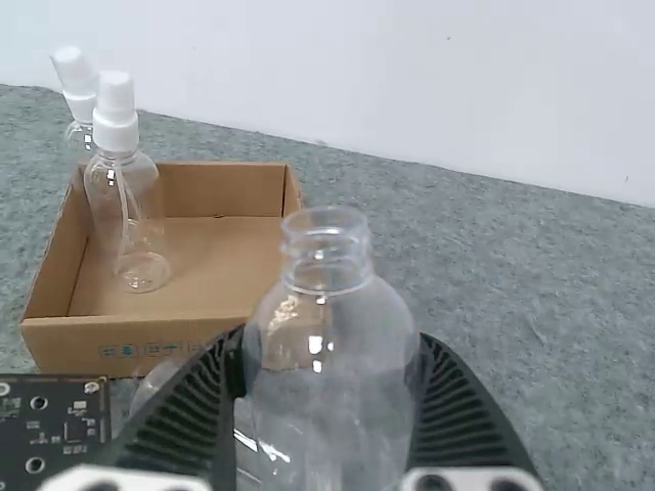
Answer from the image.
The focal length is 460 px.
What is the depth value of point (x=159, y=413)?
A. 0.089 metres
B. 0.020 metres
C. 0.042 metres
A
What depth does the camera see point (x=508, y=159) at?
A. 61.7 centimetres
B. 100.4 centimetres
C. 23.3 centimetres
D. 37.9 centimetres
A
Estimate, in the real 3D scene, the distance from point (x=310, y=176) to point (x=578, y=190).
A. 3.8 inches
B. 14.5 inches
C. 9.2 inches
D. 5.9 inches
B
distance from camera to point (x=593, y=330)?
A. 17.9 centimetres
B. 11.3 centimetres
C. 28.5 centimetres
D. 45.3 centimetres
D
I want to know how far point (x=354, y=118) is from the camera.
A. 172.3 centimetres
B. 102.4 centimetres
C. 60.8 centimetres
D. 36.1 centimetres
C
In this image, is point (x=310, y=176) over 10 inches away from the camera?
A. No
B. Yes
B
